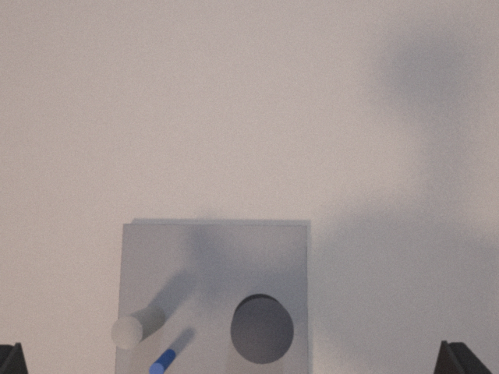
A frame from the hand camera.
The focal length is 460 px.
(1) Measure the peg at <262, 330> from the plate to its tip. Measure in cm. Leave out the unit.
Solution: 3.0
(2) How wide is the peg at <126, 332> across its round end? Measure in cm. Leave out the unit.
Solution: 1.1
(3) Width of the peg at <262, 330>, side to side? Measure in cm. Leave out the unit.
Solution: 2.4
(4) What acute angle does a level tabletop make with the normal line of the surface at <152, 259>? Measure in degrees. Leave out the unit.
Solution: 90
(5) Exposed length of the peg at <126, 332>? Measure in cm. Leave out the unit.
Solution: 4.6
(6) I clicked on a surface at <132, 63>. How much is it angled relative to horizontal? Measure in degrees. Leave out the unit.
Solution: 0
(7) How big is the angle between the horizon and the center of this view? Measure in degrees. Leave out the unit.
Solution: 80
